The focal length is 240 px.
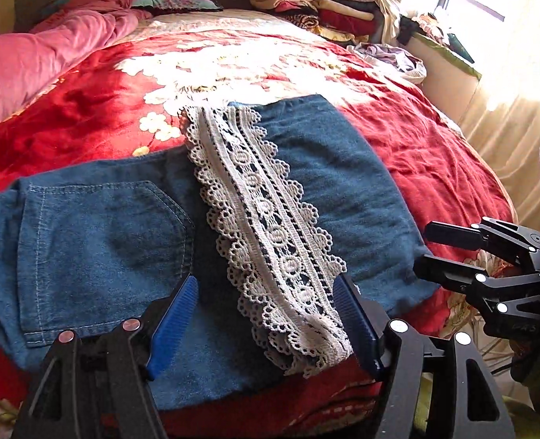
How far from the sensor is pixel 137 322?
0.236ft

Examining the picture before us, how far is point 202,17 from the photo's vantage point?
854 millimetres

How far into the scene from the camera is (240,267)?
0.416 feet

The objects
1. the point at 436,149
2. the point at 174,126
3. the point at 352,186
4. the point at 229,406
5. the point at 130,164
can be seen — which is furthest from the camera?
the point at 436,149

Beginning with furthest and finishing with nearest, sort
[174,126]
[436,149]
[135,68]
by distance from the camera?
1. [436,149]
2. [135,68]
3. [174,126]

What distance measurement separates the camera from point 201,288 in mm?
127

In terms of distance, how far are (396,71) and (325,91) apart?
1.298 metres

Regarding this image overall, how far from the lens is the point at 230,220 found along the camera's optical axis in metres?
0.134

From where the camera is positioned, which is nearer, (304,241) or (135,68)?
(304,241)

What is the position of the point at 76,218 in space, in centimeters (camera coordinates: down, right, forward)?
(0.0, -11.8, 11.3)

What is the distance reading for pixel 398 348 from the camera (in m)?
0.064

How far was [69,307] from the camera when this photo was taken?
87mm

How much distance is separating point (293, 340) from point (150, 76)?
34.8 centimetres

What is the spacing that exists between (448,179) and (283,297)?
0.289m

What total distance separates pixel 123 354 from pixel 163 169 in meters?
0.133

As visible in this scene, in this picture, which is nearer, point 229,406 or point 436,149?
point 229,406

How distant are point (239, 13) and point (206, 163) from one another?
151.8 centimetres

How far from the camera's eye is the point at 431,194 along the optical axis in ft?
0.728

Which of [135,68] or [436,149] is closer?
[135,68]

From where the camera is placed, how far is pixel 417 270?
5.39 inches

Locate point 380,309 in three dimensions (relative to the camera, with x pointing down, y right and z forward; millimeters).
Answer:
(37, 46, 87)

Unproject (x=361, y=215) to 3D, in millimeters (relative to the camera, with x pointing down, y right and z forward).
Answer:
(-3, 69, 174)

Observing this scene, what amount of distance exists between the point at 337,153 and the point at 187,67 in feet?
0.897
